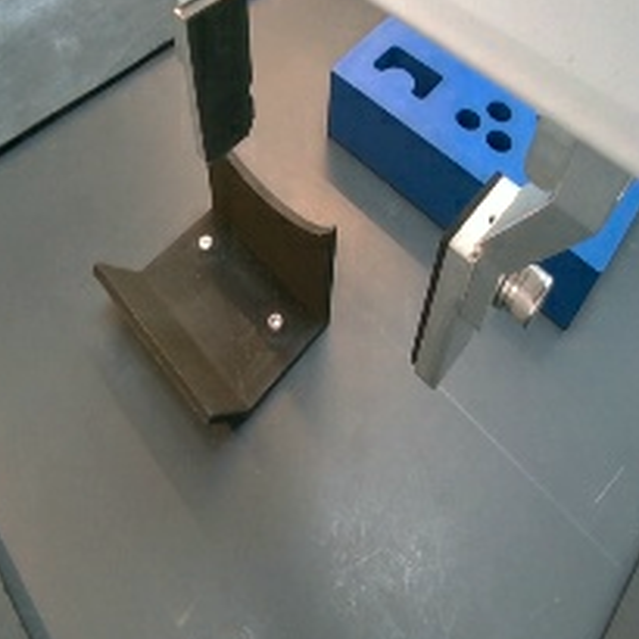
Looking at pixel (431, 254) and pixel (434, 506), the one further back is pixel (431, 254).
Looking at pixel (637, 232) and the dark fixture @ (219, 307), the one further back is pixel (637, 232).
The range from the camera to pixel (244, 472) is 29.7 cm.
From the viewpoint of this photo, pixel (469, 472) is 30.3 cm away.
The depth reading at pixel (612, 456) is 31.2 cm.
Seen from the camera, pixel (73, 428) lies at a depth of 30.3 cm.
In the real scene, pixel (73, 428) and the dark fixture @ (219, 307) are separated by 11.2 cm, point to point.
